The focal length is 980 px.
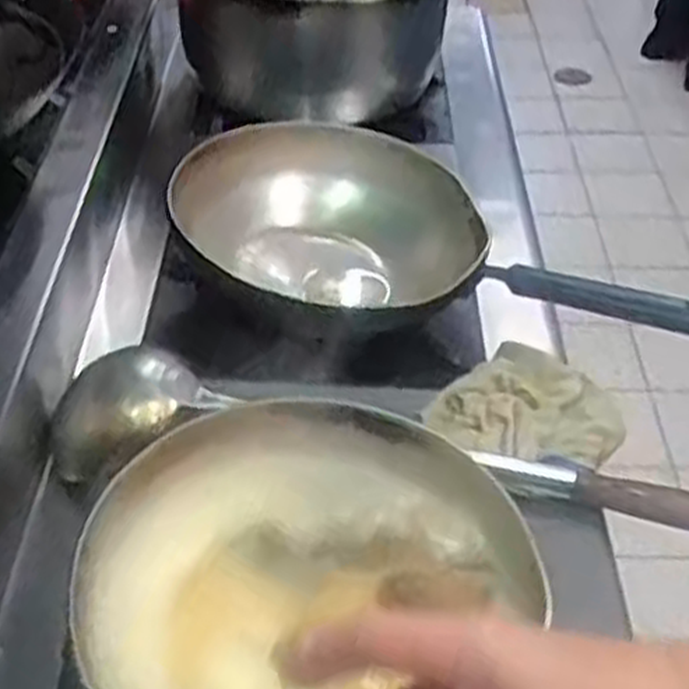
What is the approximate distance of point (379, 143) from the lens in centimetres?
92.4

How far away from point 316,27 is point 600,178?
1552 mm

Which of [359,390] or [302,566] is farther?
[359,390]

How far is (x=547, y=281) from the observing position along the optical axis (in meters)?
0.802

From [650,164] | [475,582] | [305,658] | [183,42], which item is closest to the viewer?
[305,658]

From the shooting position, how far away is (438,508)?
0.658m

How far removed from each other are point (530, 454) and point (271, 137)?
1.235 feet

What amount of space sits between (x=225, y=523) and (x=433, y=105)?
0.703 metres

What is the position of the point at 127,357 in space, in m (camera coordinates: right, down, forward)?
(-0.167, 0.010, 0.751)

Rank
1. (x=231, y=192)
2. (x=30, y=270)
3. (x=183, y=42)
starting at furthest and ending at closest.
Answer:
(x=183, y=42)
(x=231, y=192)
(x=30, y=270)

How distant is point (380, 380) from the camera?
845 mm

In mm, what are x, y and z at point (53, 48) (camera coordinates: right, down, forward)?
(-281, -286, 941)

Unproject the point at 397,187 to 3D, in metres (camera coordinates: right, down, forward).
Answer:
(0.050, -0.146, 0.921)

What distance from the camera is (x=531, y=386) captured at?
2.688 ft

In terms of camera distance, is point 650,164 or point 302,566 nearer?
point 302,566

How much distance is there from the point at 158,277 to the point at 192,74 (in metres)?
0.368

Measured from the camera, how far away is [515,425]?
77.8 cm

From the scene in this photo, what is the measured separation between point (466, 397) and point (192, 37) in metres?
0.578

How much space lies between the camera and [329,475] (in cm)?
66.9

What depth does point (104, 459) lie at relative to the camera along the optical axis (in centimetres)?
70.8

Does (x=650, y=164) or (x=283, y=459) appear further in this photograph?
(x=650, y=164)

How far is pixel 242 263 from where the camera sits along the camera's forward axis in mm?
886

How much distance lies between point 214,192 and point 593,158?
5.825ft
